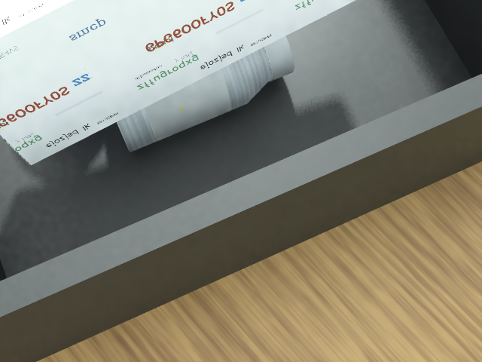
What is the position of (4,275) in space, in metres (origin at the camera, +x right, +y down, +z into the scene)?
(-0.121, 0.048, 0.352)

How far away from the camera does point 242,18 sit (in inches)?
11.07

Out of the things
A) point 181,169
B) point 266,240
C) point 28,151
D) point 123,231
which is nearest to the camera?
point 123,231

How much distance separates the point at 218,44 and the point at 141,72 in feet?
0.112

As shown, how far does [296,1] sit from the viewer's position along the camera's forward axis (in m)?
0.286

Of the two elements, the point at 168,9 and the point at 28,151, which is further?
the point at 28,151

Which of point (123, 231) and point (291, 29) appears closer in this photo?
point (123, 231)

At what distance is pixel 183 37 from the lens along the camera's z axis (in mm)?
276

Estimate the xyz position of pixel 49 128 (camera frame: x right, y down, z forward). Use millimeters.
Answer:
(-80, -22, 287)

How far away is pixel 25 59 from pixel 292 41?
18.3 cm

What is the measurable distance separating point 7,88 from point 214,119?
14.1cm

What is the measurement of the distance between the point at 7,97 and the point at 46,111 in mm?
18

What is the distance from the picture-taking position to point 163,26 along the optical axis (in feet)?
0.879

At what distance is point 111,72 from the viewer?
0.276 metres

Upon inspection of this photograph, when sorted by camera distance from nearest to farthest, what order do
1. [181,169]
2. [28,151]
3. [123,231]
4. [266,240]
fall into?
[123,231] → [28,151] → [266,240] → [181,169]

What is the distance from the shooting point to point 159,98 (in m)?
0.299

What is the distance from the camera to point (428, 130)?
0.255 metres

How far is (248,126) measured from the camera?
1.248 feet

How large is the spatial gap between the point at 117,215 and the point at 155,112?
0.061 m

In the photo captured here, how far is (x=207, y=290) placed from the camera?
356 mm

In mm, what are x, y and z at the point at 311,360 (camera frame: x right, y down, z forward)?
(35, 90, 346)

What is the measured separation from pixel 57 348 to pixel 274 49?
185mm
